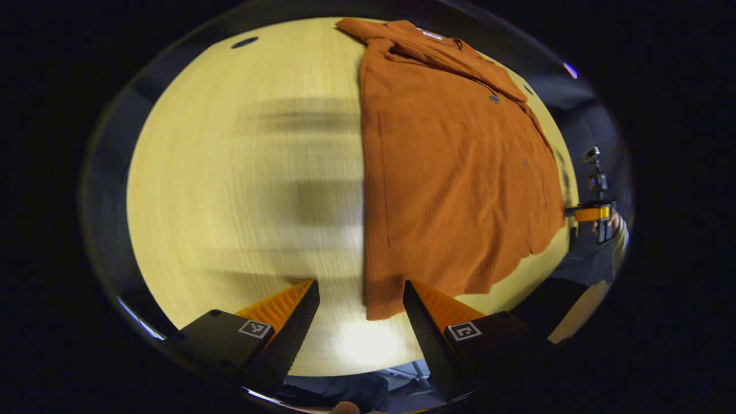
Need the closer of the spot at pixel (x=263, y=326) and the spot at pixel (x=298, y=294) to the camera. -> spot at pixel (x=263, y=326)
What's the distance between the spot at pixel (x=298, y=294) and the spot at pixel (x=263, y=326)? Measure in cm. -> 5.4
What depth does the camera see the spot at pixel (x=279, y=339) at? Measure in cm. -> 6.7
